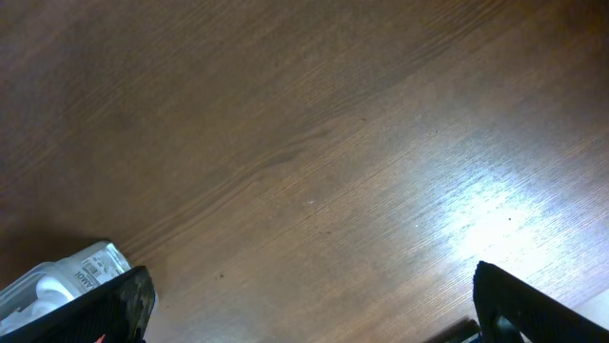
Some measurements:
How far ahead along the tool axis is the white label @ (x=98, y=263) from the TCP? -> around 0.204 m
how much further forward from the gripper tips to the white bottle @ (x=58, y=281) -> around 0.155 m
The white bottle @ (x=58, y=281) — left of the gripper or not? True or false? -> true
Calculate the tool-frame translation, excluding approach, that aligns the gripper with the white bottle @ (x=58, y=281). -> 0.241 m to the left / 0.154 m down
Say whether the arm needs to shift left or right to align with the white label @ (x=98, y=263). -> left
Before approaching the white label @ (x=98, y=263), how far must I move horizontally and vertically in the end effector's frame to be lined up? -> 0.236 m to the left / 0.173 m down
